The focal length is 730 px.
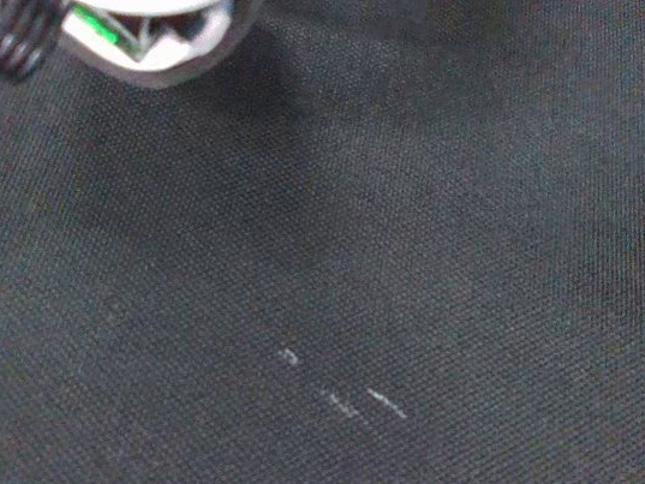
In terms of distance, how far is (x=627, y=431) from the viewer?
0.347 feet

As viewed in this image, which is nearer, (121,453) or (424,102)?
(121,453)

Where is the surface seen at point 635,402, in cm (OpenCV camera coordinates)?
(4.6, 2.3, 10.8)

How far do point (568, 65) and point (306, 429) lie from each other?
0.081m

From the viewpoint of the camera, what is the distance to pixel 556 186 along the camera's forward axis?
122mm

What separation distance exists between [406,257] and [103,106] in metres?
0.055

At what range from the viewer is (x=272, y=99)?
0.408ft

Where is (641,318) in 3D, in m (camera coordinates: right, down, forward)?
(0.049, 0.012, 0.114)

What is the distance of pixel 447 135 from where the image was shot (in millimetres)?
125

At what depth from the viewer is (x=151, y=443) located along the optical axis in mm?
98

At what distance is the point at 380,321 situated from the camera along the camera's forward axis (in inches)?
4.34

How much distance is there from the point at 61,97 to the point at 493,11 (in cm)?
7.8

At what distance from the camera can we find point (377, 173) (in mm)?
120

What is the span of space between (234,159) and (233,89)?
0.044 feet

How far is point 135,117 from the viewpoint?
0.394 feet

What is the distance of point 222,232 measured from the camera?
0.372ft

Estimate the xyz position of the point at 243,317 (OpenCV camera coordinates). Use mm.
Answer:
(-12, 11, 108)

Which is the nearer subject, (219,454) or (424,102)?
(219,454)

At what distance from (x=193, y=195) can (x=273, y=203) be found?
13 millimetres
